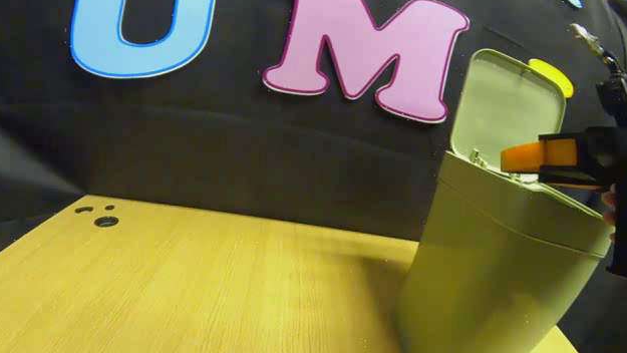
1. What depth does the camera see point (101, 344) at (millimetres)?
258 mm
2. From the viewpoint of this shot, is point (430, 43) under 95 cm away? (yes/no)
yes
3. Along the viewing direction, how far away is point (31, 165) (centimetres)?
55.7 cm
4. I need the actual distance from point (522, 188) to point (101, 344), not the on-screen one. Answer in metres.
0.471 m
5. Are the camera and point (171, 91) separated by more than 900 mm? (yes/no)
no
